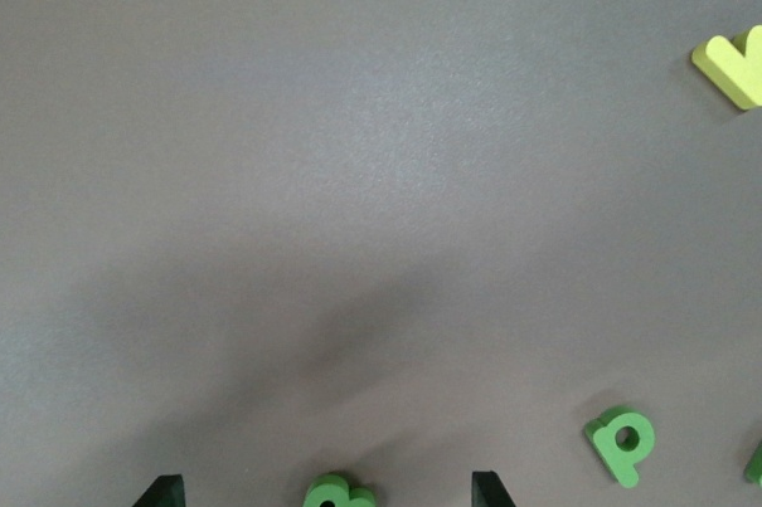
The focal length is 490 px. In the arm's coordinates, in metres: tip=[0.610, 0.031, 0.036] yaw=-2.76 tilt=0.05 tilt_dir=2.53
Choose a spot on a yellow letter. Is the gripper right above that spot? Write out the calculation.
Yellow letter: pixel (731, 63)
Spot straight below the gripper: (331, 429)
Error right in the picture ~ 0.153 m
Error up in the picture ~ 0.144 m
Picture right, in the arm's axes = (cos(yaw), sin(yaw)) = (cos(-2.76), sin(-2.76)) = (-0.928, -0.372)
Picture up, in the arm's axes = (-sin(yaw), cos(yaw)) = (0.372, -0.928)
Move = error right * picture right + error up * picture up = 0.153 * (-0.928, -0.372) + 0.144 * (0.372, -0.928) = (-0.088, -0.191) m
New position = tip + move = (0.610, 0.031) + (-0.088, -0.191) = (0.522, -0.160) m
Distance to move = sqrt((-0.088)**2 + (-0.191)**2) = 0.210 m
Lined up (within 0.02 m)? 0.210 >= 0.02, so no
